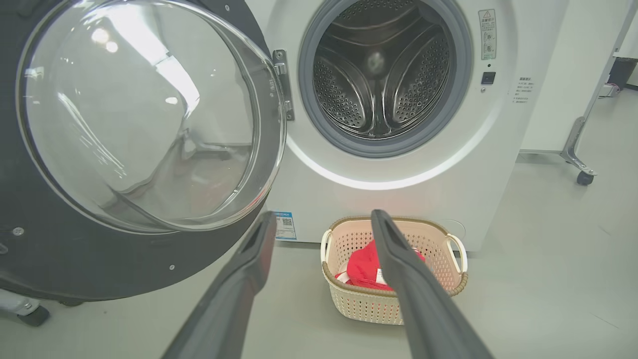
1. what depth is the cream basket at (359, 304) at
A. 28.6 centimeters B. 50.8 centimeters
B
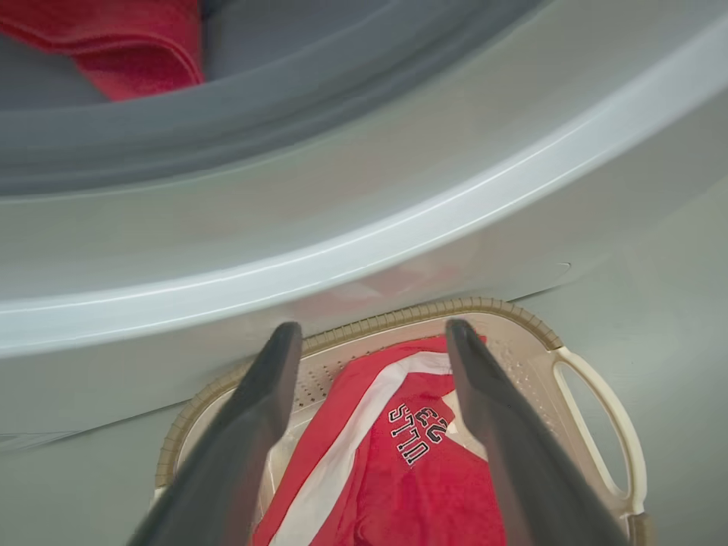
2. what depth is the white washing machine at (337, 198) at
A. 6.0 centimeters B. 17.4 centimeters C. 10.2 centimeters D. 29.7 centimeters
B
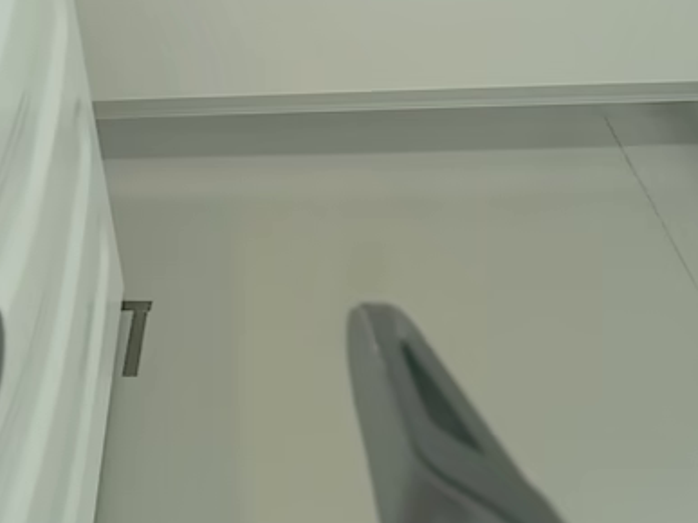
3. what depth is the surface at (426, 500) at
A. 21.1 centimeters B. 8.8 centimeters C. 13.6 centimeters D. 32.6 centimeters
B
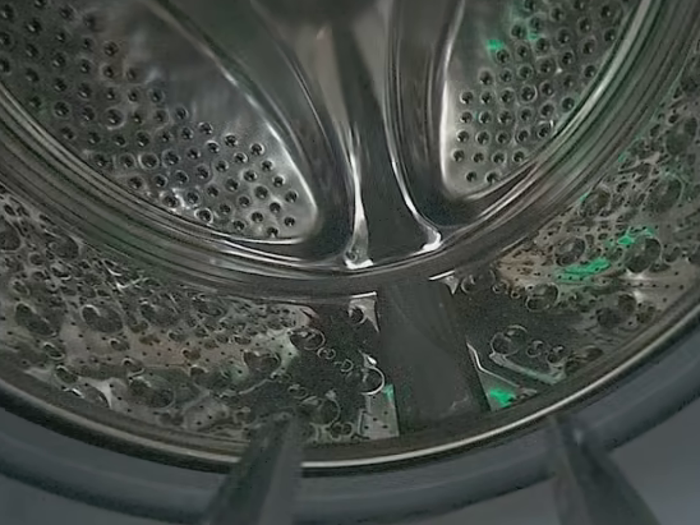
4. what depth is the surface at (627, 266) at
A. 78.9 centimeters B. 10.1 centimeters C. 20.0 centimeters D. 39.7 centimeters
D
